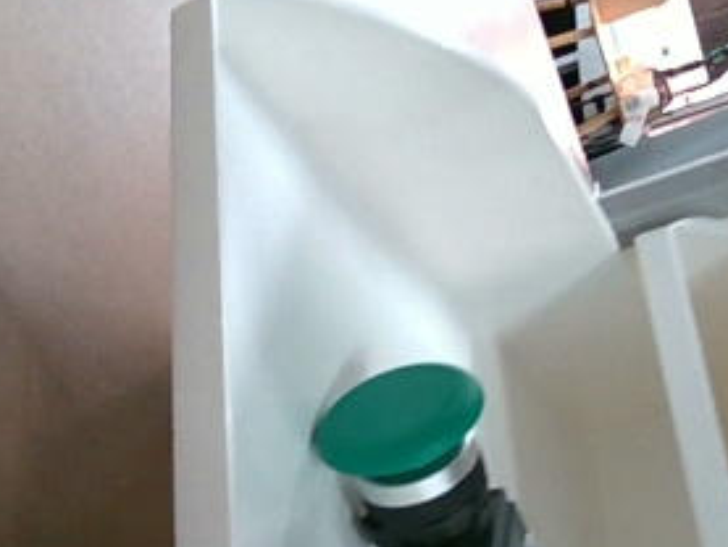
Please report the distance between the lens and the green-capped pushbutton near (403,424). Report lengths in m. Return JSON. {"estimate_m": 0.228}
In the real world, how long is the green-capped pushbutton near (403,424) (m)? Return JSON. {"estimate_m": 0.038}
